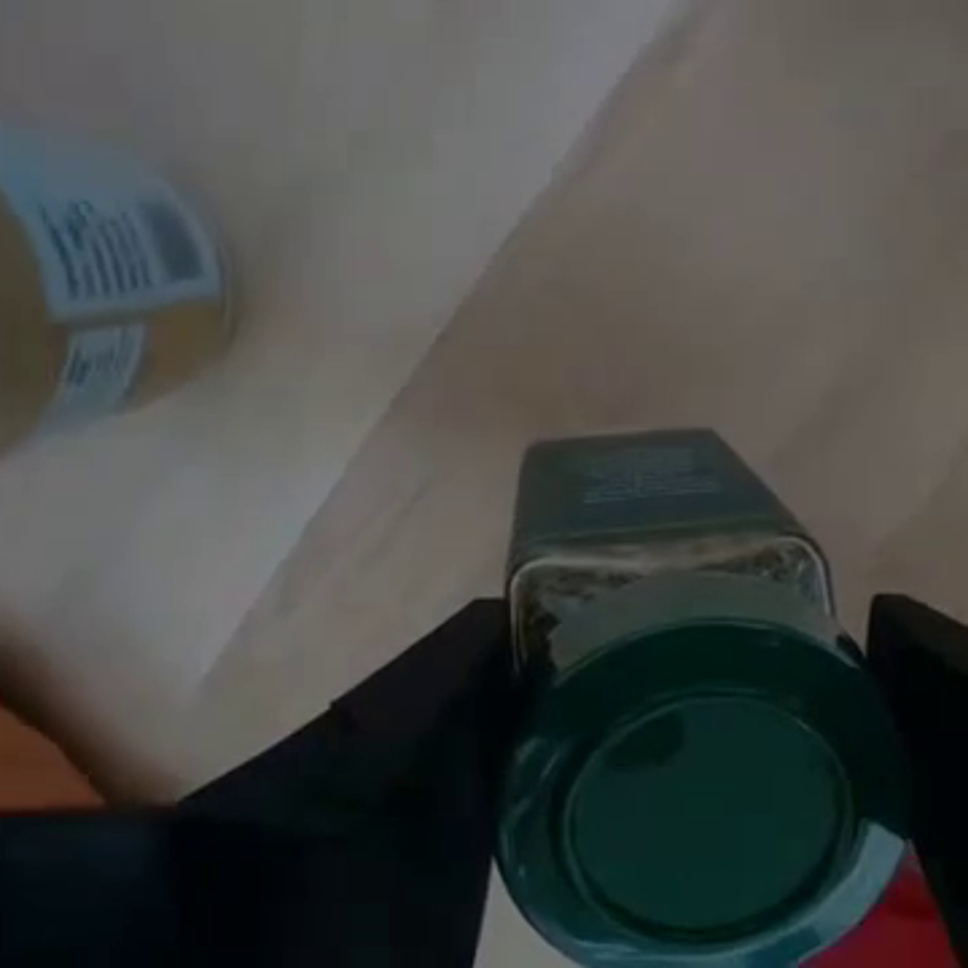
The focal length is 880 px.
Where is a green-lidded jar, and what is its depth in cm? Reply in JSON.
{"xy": [703, 783], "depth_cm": 8.6}
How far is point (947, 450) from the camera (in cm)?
23.8
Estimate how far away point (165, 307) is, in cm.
17.0
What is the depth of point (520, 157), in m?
0.210
